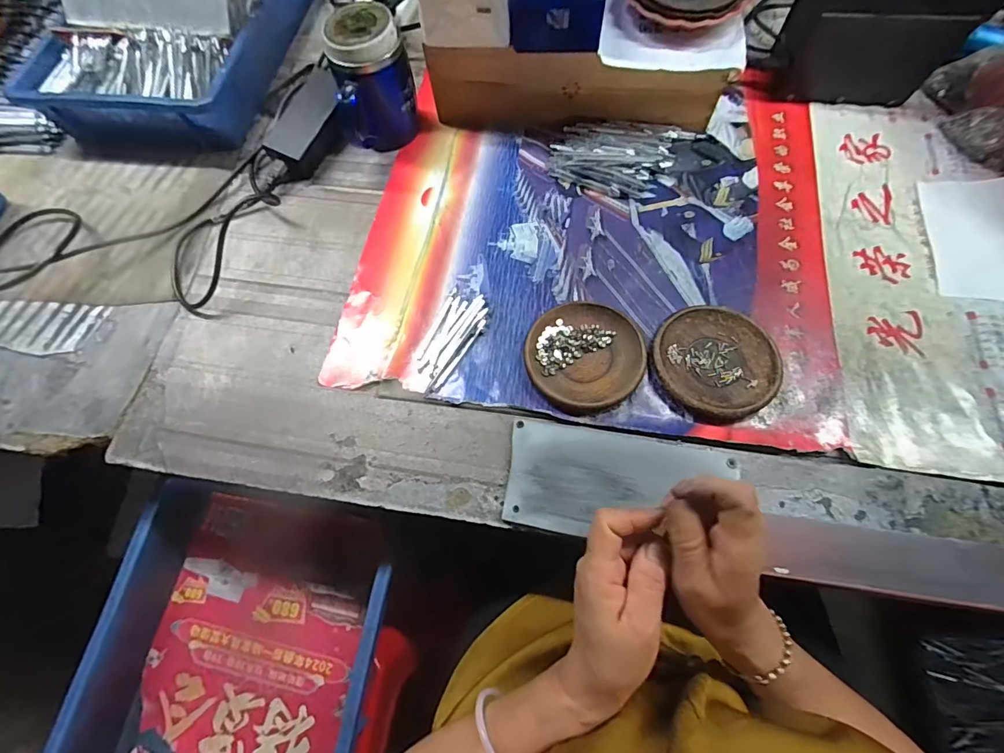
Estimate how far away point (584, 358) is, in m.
0.443
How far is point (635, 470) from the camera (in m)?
0.396
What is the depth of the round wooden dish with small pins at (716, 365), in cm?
44.0
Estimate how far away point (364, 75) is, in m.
0.494
